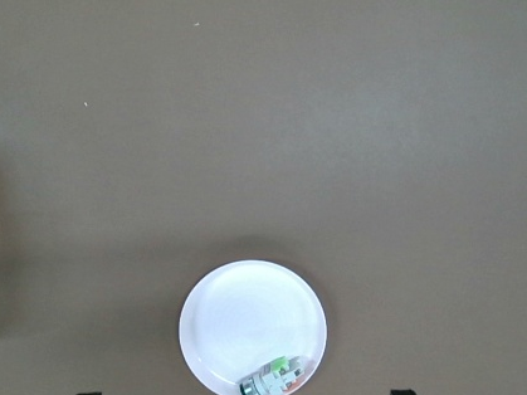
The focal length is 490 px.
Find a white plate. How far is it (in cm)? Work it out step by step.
Pixel: (252, 315)
Edge pixels: (180, 332), (326, 332)
Apparent size = 326 - 180 = 146 px
Real size ~ 18.4 cm
Depth = focal length * real size / apparent size = 490 * 18.4 / 146 = 61.8 cm
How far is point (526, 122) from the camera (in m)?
0.591
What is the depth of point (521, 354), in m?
0.622
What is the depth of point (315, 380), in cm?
63.0
